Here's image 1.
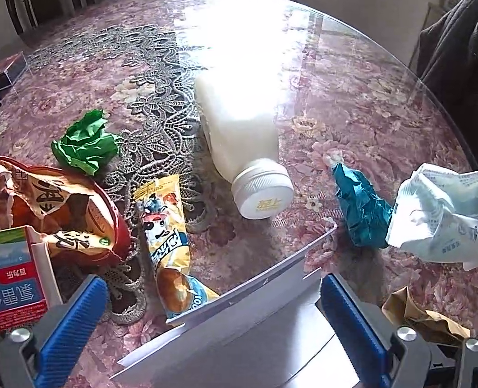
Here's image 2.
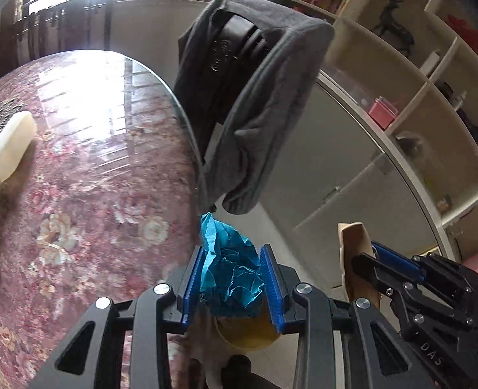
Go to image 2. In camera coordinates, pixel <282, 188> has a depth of 104 cm.
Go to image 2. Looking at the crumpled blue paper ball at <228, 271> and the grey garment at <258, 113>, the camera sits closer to the crumpled blue paper ball.
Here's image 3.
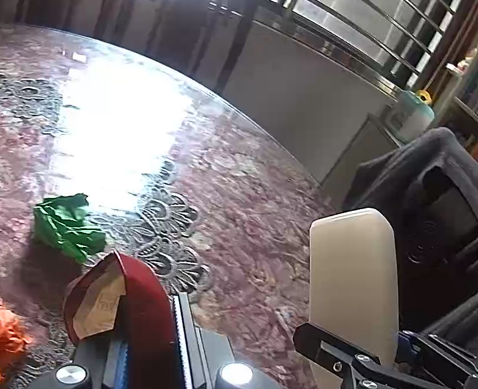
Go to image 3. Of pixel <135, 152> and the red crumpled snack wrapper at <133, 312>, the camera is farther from pixel <135, 152>.
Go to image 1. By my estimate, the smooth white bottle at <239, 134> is 19 cm from the camera.
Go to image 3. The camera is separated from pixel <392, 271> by 20 cm.
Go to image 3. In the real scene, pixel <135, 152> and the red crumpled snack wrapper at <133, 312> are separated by 39 cm, point to point.
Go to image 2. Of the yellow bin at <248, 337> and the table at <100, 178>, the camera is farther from the yellow bin.
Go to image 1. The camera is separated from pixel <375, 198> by 18 cm.
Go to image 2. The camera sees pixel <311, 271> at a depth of 105 cm.
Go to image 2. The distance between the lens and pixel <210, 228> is 11 cm.
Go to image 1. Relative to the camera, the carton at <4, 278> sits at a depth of 13 cm.
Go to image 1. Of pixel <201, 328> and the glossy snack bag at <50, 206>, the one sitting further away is the glossy snack bag at <50, 206>.
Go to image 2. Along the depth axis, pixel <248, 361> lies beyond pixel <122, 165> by 48 cm.
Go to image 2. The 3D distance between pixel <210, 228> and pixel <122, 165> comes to 18 cm.
